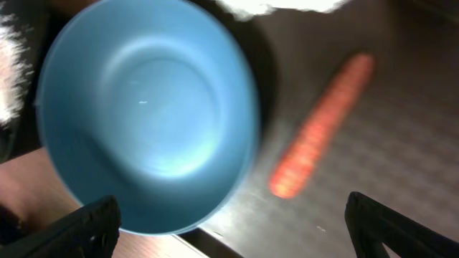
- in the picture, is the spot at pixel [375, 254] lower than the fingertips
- Yes
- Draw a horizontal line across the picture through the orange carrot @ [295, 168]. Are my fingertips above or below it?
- Below
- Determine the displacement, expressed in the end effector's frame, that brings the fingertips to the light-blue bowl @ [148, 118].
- 8.2 cm left, 2.0 cm down and 15.1 cm forward
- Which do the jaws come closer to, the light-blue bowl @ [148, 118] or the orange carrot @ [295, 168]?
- The orange carrot
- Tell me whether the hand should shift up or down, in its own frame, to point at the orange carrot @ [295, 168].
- Down
